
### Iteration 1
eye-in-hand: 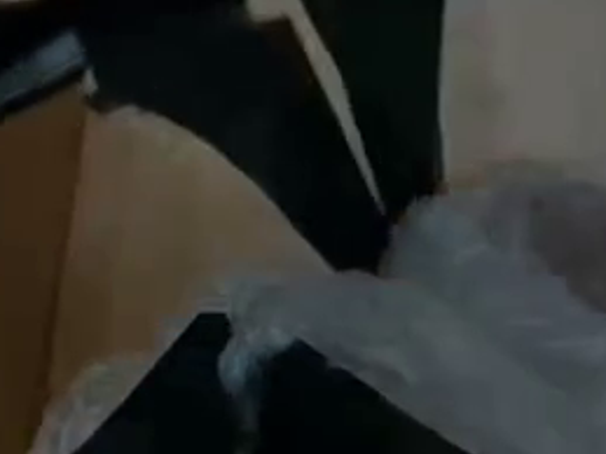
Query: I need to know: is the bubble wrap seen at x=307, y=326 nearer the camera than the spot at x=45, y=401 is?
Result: Yes
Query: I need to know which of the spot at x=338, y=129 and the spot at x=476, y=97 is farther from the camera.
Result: The spot at x=476, y=97
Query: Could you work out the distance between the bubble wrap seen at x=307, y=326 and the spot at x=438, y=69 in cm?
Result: About 5.6 cm

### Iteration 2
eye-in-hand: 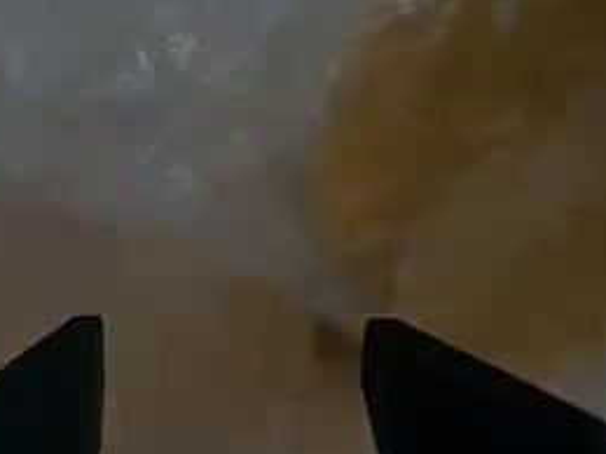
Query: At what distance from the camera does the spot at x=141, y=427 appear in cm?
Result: About 12.8 cm
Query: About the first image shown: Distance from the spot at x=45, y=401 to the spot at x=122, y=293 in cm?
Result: About 6.0 cm
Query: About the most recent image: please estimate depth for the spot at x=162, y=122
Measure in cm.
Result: About 16.0 cm
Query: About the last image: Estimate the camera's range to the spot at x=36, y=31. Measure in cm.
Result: About 15.8 cm
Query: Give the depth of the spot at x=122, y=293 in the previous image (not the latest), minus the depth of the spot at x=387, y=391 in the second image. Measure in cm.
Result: 23.4 cm
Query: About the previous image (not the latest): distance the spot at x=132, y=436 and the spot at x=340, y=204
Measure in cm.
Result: About 8.2 cm
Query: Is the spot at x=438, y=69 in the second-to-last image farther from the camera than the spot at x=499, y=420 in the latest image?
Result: Yes
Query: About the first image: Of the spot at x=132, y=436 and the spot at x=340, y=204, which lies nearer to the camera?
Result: The spot at x=132, y=436
